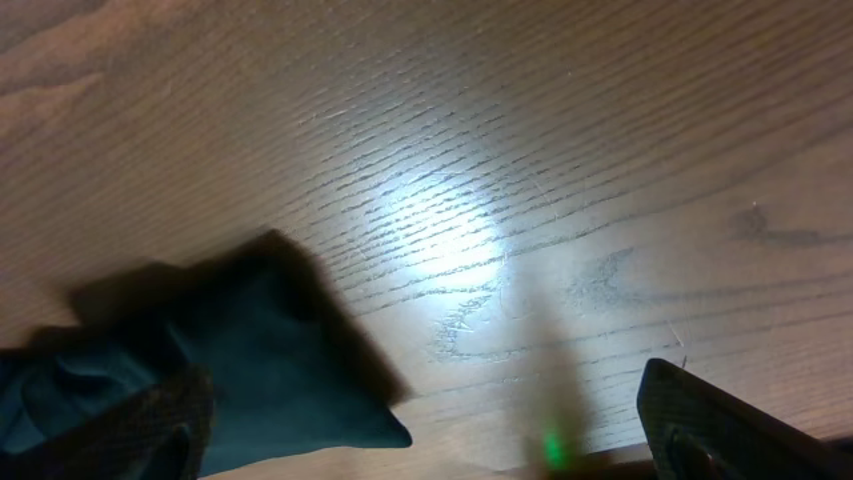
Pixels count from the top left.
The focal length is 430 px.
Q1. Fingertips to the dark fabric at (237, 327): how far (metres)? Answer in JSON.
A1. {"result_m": 0.161}

